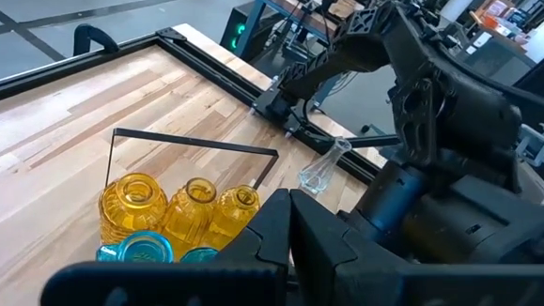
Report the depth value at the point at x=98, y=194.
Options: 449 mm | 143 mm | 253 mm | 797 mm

449 mm

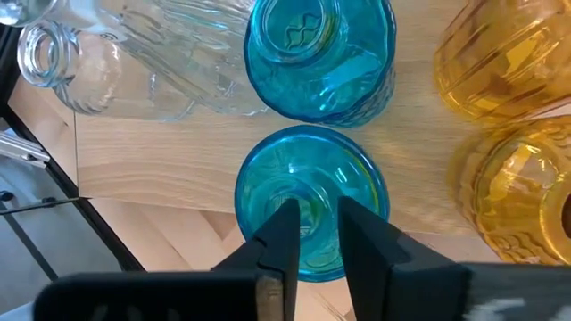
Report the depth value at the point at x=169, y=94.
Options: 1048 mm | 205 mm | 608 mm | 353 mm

205 mm

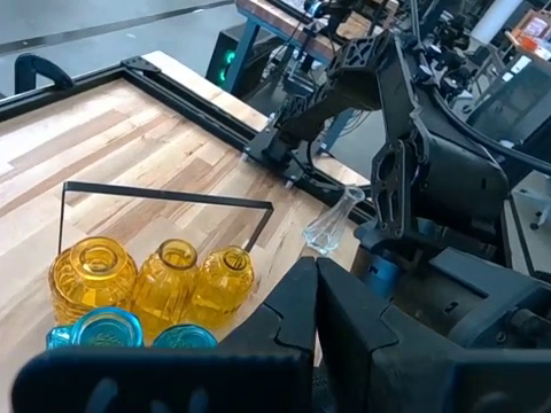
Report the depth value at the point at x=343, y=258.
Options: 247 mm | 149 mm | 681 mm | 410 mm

681 mm

